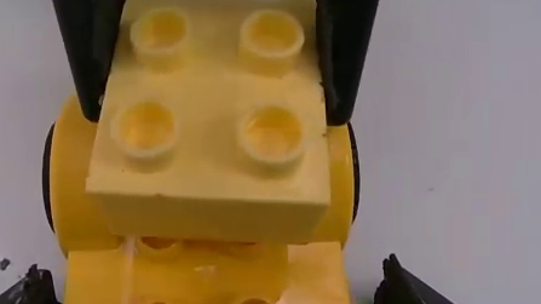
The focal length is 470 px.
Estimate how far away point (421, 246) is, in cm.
10.9
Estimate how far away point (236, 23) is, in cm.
8.0
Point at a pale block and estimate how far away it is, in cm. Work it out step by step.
Position in the image: (208, 108)
Endpoints: (101, 113), (324, 118)
Size in pixels = sqrt((324 - 101)**2 + (118 - 113)**2) = 223 px
True size ~ 3.4 cm
Depth = focal length * true size / size in pixels = 470 * 3.4 / 223 = 7.2 cm
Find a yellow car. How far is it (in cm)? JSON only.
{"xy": [211, 284], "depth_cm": 8.6}
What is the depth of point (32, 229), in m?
0.112
